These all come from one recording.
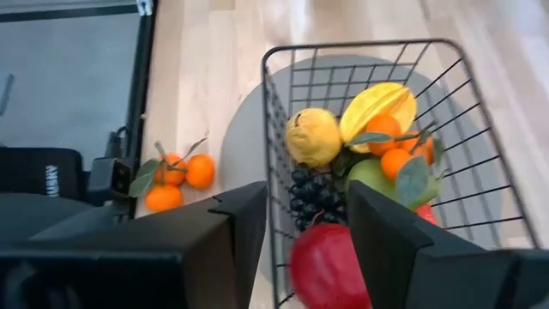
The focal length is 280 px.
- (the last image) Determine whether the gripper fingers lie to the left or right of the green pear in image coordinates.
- left
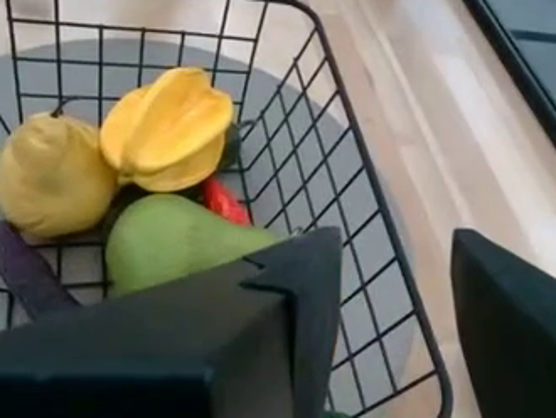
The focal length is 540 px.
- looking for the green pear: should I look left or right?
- left
